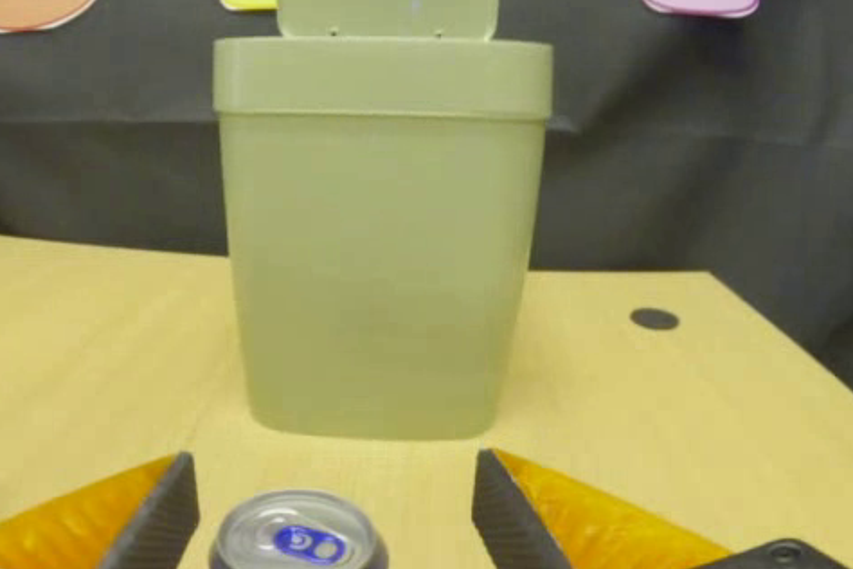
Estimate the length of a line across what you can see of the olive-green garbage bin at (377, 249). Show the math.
Actual size ≈ 18.2 cm
Edge pixels: (220, 149), (542, 149)
Size in the image = 542 - 220 = 322 px
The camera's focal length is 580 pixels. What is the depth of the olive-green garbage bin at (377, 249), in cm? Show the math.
Distance = focal length × actual size / size in the image = 580 × 18.2 / 322 = 32.8 cm
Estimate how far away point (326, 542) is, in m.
0.141
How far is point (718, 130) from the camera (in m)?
0.630
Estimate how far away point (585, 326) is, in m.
0.545
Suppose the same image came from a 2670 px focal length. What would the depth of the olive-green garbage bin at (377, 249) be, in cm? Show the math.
Distance = focal length × actual size / size in the image = 2670 × 18.2 / 322 = 150.9 cm
